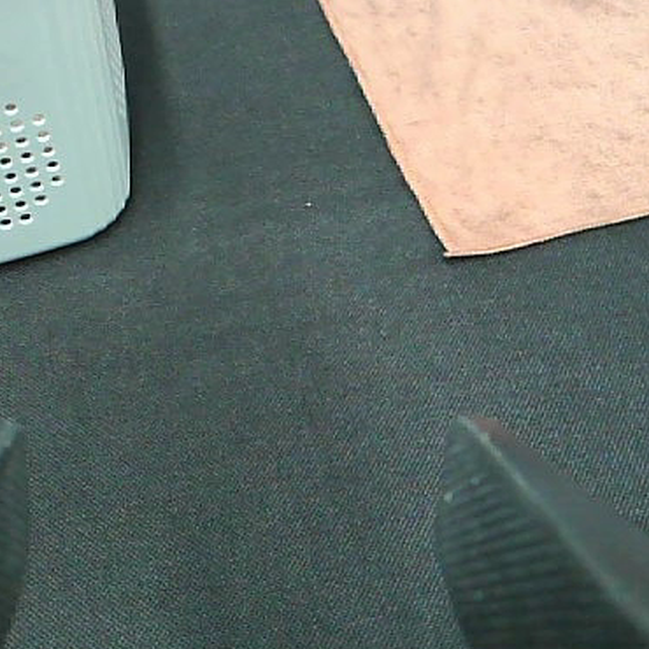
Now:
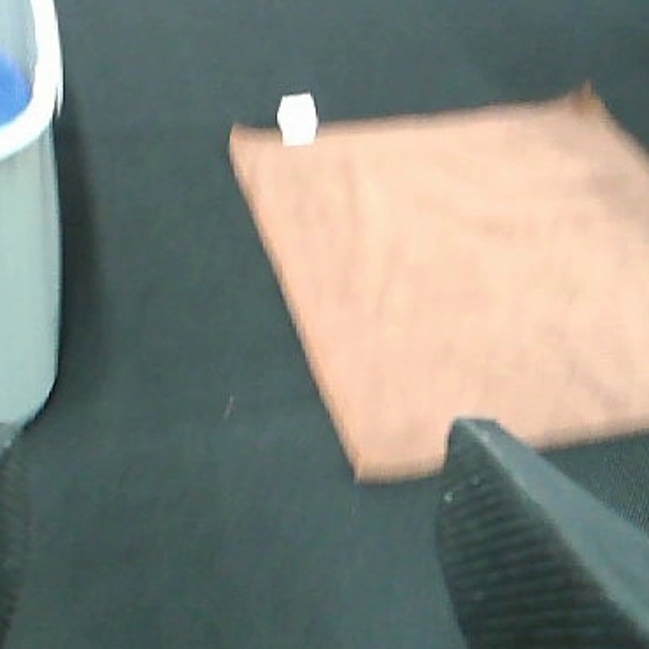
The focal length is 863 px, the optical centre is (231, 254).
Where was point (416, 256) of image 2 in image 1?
[502, 41]
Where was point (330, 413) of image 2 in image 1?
[415, 202]
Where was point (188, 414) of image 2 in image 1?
[267, 213]
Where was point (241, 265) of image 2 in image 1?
[312, 66]
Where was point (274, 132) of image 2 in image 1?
out of view
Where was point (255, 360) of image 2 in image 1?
[333, 157]
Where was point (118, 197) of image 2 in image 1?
[178, 8]
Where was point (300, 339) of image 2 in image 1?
[380, 133]
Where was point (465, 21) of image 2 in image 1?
out of view
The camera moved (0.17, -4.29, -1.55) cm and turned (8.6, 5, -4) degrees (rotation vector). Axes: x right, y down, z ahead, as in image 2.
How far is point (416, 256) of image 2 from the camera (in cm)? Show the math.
Same point in image 1: (502, 41)
Lens distortion: small
With the camera's turn undone = (502, 41) rotated by (-8.6, -5, 4) degrees = (425, 194)
Parallax in y = 194 - 256 = -62 px
Pixels from centre = 194 - 254 = -60 px
Depth = (focal length × move down - pixels from centre × move ahead) / parallax = (863 × (-4.29) - (-60) × (-1.55)) / (-62) = (-3702.27 - 93) / (-62) = -3795.27 / (-62) = 61.2 cm
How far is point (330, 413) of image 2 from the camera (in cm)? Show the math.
Same point in image 1: (415, 202)
Lens distortion: small
With the camera's turn undone = (415, 202) rotated by (-8.6, -5, 4) degrees = (337, 342)
Parallax in y = 342 - 413 = -71 px
Pixels from centre = 342 - 254 = 88 px
Depth = (focal length × move down - pixels from centre × move ahead) / parallax = (863 × (-4.29) - 88 × (-1.55)) / (-71) = (-3702.27 - (-136.4)) / (-71) = -3565.87 / (-71) = 50.2 cm
